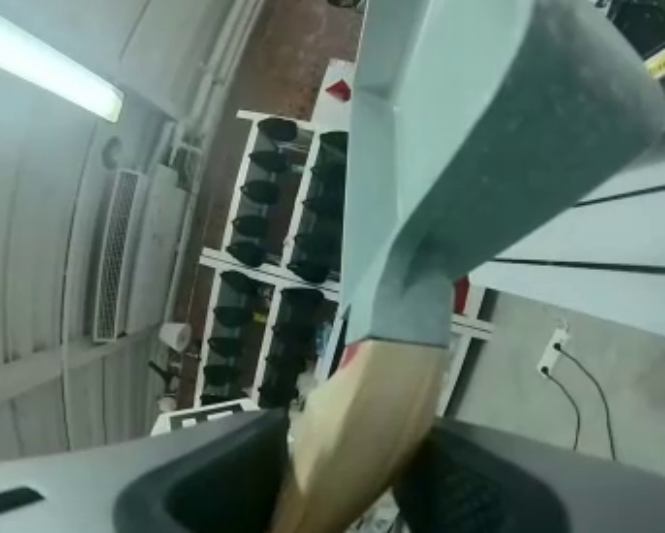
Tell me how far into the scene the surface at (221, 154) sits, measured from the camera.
8.1 feet, roughly.
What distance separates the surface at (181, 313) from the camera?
The surface at (181, 313) sits about 8.3 feet away.
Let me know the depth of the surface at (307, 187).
5.9 feet from the camera.
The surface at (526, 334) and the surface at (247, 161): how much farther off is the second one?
Close to 1.4 feet.
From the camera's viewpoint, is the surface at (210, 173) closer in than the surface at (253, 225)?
Nope
